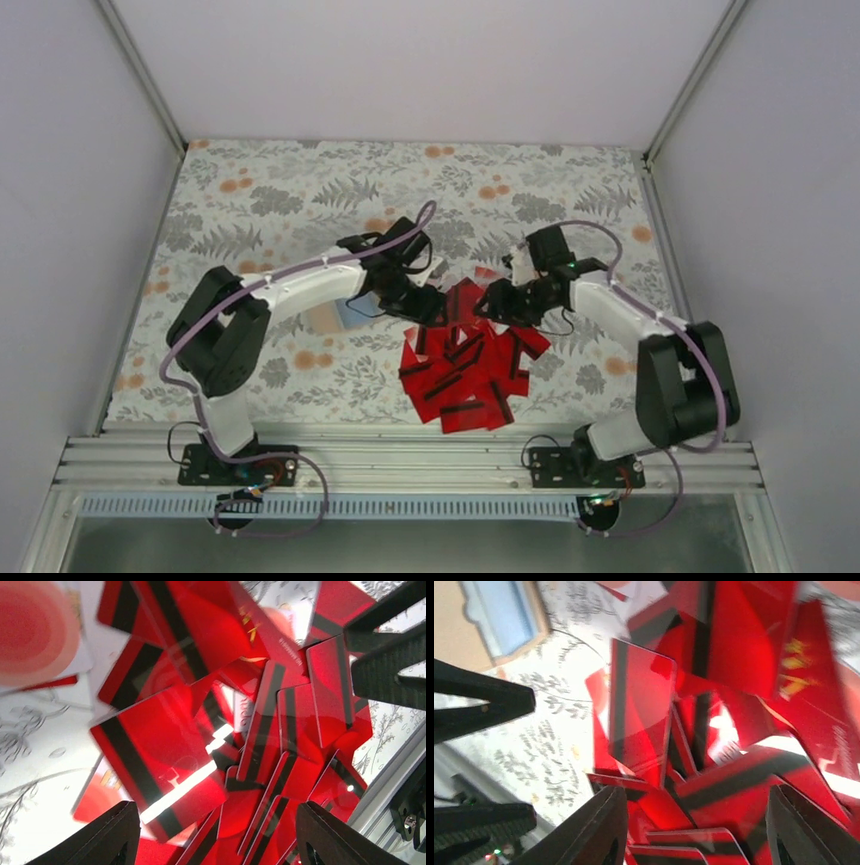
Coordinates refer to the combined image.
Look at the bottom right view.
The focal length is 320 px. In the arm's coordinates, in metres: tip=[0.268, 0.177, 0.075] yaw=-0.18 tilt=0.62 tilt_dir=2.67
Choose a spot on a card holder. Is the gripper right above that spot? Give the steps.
Card holder: at (465, 602)
Going straight down, the gripper lands at: (783, 729)
Error right in the picture ≈ -0.296 m
Error up in the picture ≈ 0.058 m
Picture right, in the arm's axes = (cos(yaw), sin(yaw)) = (cos(-0.18), sin(-0.18)) = (0.984, -0.179)
Picture up, in the arm's axes = (-sin(yaw), cos(yaw)) = (0.179, 0.984)
Move = error right * picture right + error up * picture up = -0.296 * (0.984, -0.179) + 0.058 * (0.179, 0.984) = (-0.281, 0.110) m
New position = tip + move = (0.268, 0.177) + (-0.281, 0.110) = (-0.013, 0.287) m
Length of the move = sqrt((-0.281)^2 + 0.110^2) = 0.302 m
Lined up (within 0.02 m)? 0.302 >= 0.02, so no
